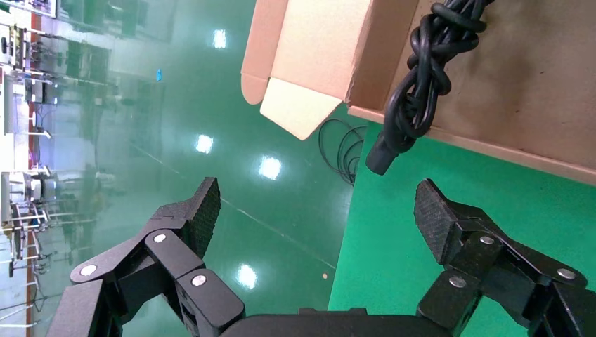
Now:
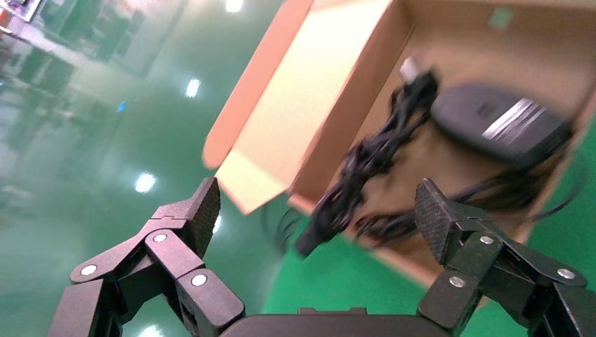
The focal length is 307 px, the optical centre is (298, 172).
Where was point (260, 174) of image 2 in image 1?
[307, 95]
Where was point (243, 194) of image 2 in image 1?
[294, 122]
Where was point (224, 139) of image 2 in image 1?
[259, 70]
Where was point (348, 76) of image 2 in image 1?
out of view
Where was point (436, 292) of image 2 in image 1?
on the gripper
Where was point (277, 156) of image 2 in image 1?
[321, 68]
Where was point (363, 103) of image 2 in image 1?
out of view
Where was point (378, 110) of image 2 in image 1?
out of view
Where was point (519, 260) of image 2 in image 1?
on the gripper
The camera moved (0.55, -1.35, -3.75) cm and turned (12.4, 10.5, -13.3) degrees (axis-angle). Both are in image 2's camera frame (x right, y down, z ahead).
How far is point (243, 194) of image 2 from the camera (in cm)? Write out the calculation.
Match in image 1: (294, 122)
Lens distortion: small
Corrected for the turn = (294, 122) rotated by (-12.4, -10.5, 13.3) degrees = (242, 182)
Shift in y = 182 - 194 = -12 px
Pixels from centre = 182 - 172 = 10 px
Depth = (focal length × move down - pixels from centre × move ahead) / shift = (307 × (-1.35) - 10 × (-3.75)) / (-12) = (-414.45 - (-37.5)) / (-12) = -376.95 / (-12) = 31.4 cm
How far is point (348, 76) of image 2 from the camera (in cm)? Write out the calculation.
Match in image 1: out of view, so can't triangulate
Depth ≈ 27.6 cm
